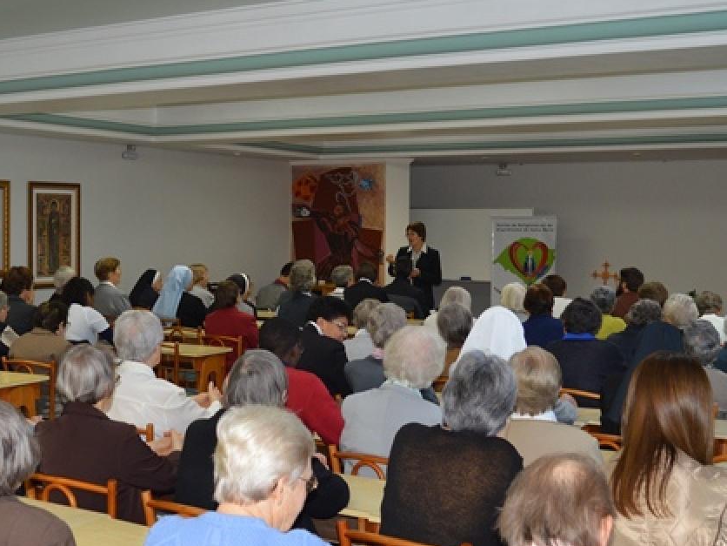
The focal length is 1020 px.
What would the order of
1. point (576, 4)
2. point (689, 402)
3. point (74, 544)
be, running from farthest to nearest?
point (576, 4) > point (689, 402) > point (74, 544)

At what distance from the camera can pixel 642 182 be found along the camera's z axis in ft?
50.7

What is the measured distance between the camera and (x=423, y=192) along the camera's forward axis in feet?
57.2

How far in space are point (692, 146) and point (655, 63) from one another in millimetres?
6519

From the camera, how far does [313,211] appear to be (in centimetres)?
1556

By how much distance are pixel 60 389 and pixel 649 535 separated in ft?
6.26

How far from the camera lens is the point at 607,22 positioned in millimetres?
5263

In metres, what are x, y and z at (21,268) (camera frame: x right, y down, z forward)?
(-2.70, -0.04, 7.84)

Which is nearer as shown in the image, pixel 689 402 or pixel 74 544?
pixel 74 544

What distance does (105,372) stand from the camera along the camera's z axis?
336cm

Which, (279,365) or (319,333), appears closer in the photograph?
(279,365)

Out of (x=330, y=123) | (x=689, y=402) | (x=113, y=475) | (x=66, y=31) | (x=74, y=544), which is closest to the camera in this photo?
(x=74, y=544)

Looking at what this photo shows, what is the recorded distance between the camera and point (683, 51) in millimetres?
5357

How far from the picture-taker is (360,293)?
9.23 meters

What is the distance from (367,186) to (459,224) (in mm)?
1907

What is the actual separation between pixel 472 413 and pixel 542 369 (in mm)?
708

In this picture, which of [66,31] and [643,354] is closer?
[643,354]

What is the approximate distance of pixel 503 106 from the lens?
903 centimetres

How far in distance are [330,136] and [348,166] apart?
3043mm

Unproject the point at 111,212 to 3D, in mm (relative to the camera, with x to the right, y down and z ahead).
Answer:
(-2976, -721, 11860)

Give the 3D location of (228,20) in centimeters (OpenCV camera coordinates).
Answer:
(-83, -154, 622)

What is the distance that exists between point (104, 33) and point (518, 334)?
3354 millimetres

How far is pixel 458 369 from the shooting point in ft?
9.83
